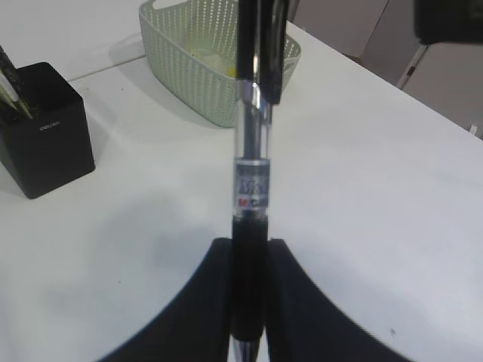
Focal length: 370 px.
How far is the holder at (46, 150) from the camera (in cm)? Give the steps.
Actual size ≈ 12.6 cm
Opposite edges: (29, 65), (52, 190)
Size in pixels = sqrt((52 - 29)^2 + (190 - 65)^2) = 127 px
Depth = focal length * actual size / size in pixels = 370 * 12.6 / 127 = 36.7 cm
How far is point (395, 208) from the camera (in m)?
0.465
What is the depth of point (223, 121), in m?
0.496
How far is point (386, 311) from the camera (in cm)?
37.3
